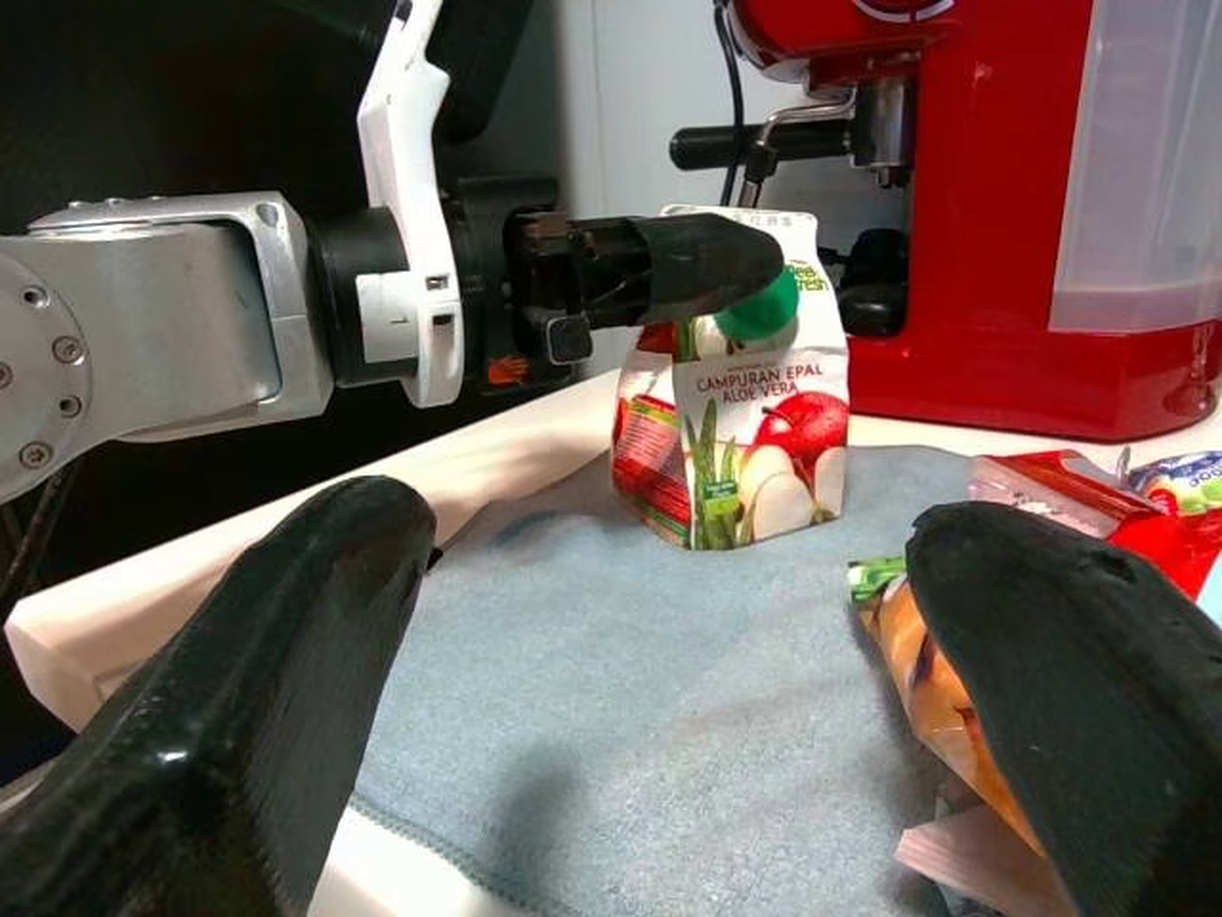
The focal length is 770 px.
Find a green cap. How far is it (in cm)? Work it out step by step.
Location: (753, 319)
Endpoints: (728, 335), (796, 289)
Size in the image = √((796 − 728)² + (335 − 289)²) = 82 px
Physical size ≈ 2.9 cm
Distance from the camera = focal length × physical size ÷ size in the image = 770 × 2.9 ÷ 82 = 27.2 cm
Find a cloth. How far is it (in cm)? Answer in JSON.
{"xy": [631, 725], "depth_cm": 18.4}
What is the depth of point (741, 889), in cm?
13.9
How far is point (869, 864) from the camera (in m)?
0.141
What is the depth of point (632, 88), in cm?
67.7
